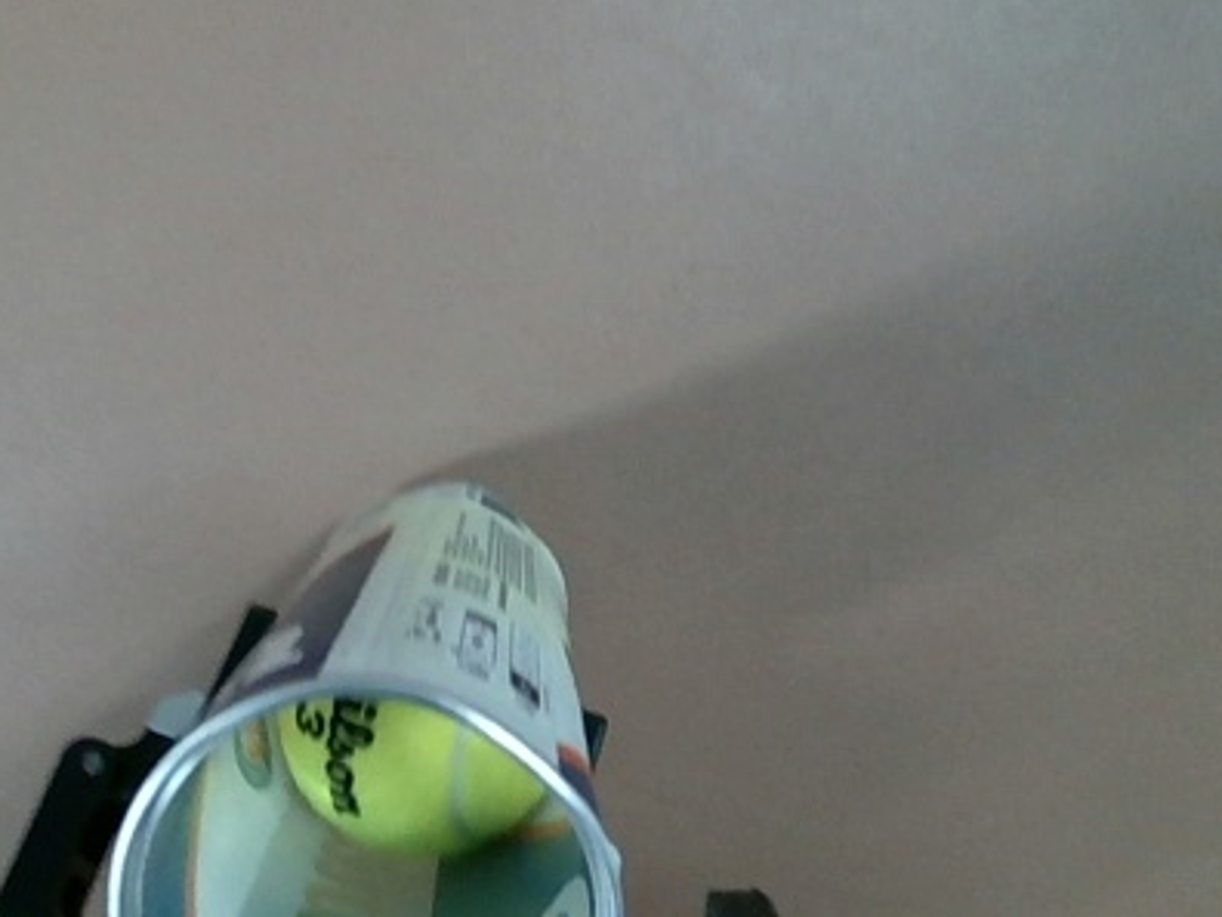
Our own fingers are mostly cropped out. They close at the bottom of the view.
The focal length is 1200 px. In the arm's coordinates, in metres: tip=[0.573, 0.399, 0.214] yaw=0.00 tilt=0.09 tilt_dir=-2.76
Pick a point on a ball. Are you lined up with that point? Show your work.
Ball: pixel (415, 770)
Spot straight below the gripper: (413, 713)
Offset right in the image ~ 0.000 m
Offset up in the image ~ -0.013 m
Image right, in the arm's axes = (cos(yaw), sin(yaw)) = (cos(0.00), sin(0.00)) = (1.000, 0.000)
Image up, in the arm's axes = (-sin(yaw), cos(yaw)) = (0.000, 1.000)
Move = offset right * image right + offset up * image up = 0.000 * (1.000, 0.000) + (-0.013) * (0.000, 1.000) = (0.000, -0.013) m
Target = tip + move = (0.573, 0.399) + (0.000, -0.013) = (0.573, 0.386) m
Distance to move = sqrt(0.000**2 + (-0.013)**2) = 0.013 m
Lined up (within 0.02 m)? 0.013 < 0.02, so yes
